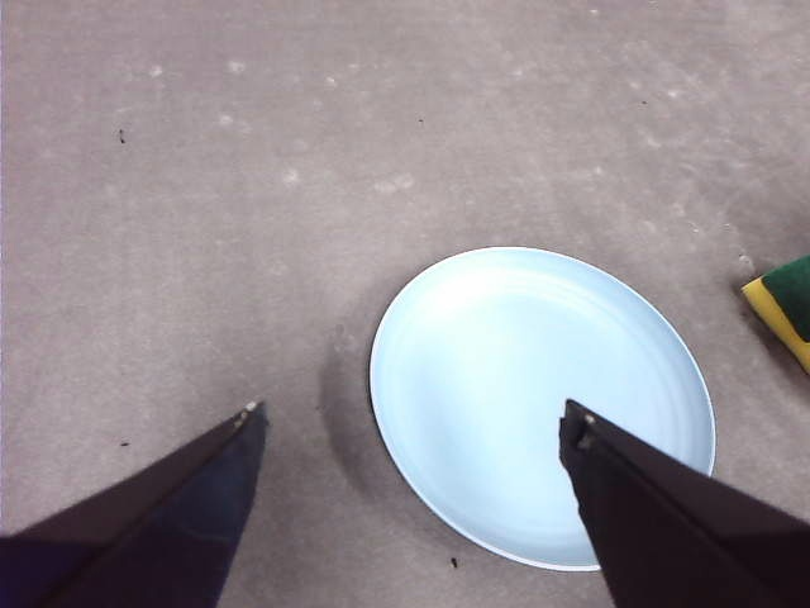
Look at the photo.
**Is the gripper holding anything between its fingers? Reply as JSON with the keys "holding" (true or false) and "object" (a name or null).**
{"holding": false, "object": null}

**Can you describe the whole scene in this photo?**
A shallow, round, pale blue plate sits on a worn grey-brown surface dotted with light marks and dark specks. Two dark gripper fingers reach in from the bottom, one of them over the plate. At the right edge, part of a green and yellow sponge is visible.

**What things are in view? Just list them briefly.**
Plate, sponge, gripper fingers

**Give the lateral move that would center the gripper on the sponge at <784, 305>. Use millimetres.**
Right: 256 millimeters

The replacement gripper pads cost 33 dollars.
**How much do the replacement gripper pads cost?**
The replacement gripper pads cost 33 dollars.

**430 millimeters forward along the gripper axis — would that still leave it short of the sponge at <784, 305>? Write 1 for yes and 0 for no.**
0

